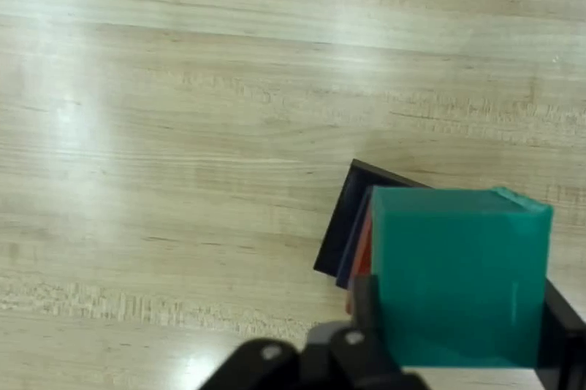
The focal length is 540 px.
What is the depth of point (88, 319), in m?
0.404
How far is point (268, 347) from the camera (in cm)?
11.6
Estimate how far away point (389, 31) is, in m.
0.354
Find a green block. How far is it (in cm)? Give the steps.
Location: (459, 253)
Opposite edges: (378, 277), (545, 277)
Size in pixels = 545 - 378 = 167 px
Physical size ≈ 4.5 cm
Depth = focal length · physical size / size in pixels = 540 · 4.5 / 167 = 14.6 cm
